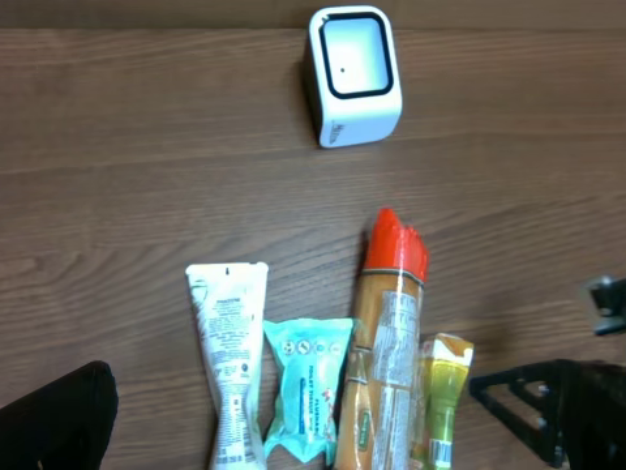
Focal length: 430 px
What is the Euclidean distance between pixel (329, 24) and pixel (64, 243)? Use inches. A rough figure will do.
13 in

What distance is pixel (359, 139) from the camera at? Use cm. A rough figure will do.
48 cm

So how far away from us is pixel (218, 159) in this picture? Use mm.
459 mm

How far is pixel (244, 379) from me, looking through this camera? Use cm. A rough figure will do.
36 cm

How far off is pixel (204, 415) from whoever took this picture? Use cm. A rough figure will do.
39 cm

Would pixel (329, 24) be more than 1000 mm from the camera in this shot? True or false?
False

